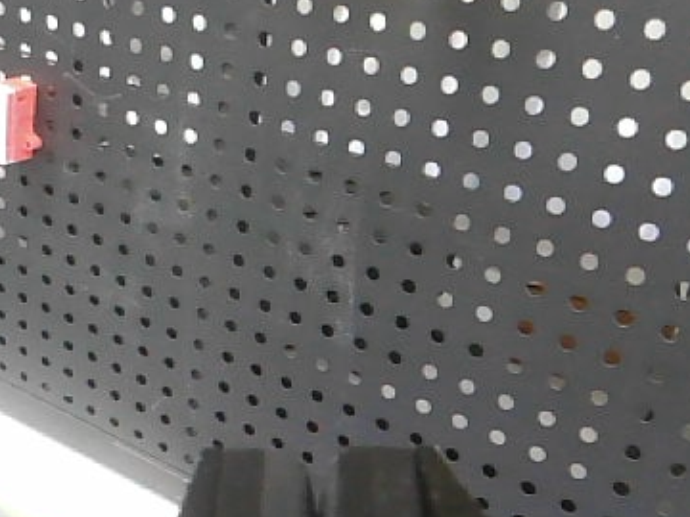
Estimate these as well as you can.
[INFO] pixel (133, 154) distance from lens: 421 mm
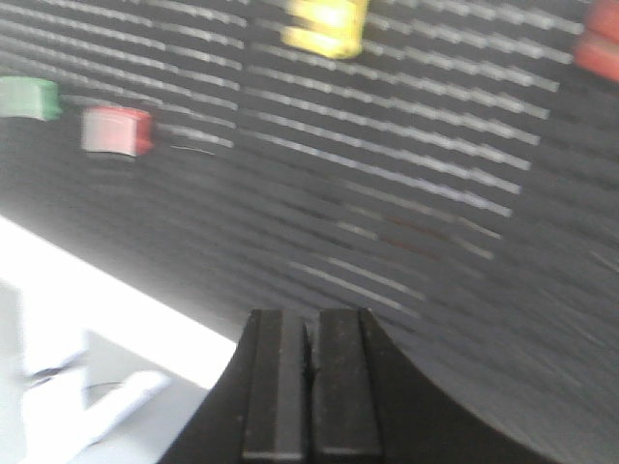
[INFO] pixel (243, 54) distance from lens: 350 mm
